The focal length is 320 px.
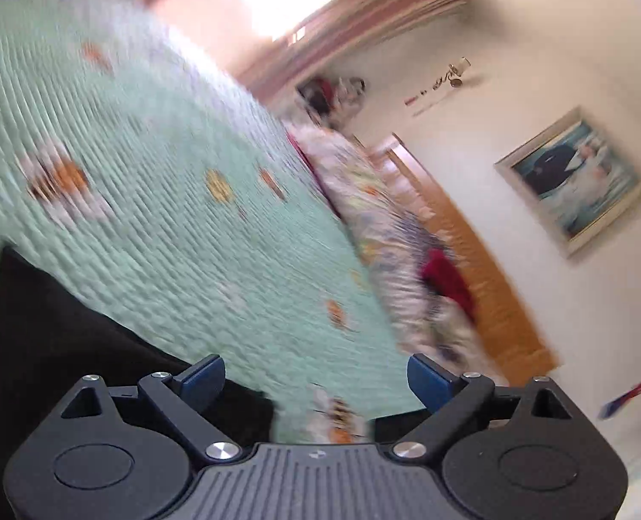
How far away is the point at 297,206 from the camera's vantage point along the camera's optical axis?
0.946 m

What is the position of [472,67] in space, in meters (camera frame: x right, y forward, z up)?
(1.213, 2.018, 1.570)

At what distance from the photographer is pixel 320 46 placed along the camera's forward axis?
6.930 feet

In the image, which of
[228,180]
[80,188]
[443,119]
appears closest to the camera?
[80,188]

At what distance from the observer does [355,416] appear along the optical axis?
0.480 metres

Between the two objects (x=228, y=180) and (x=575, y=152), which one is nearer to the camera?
(x=228, y=180)

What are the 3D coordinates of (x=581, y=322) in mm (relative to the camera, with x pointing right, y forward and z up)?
(1345, 1216, -288)

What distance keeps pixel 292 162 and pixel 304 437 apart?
1173mm

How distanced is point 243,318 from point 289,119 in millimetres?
2253

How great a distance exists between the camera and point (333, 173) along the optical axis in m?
1.488

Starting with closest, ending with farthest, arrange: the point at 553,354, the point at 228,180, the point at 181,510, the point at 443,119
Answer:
1. the point at 181,510
2. the point at 228,180
3. the point at 553,354
4. the point at 443,119

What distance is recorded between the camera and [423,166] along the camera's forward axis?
6.605 ft

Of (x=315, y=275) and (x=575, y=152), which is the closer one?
(x=315, y=275)

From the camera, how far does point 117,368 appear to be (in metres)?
0.179

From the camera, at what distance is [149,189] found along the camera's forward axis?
0.386 metres

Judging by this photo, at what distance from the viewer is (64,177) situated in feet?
0.837

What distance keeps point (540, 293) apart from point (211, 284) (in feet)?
5.381

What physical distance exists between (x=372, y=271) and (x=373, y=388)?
634 millimetres

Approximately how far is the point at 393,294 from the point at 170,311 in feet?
2.975

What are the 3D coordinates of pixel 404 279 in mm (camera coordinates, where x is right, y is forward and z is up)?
(300, 1116, -67)

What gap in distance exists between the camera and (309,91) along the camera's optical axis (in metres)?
2.263

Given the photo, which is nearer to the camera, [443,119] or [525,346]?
[525,346]

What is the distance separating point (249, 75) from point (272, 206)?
1.972 m
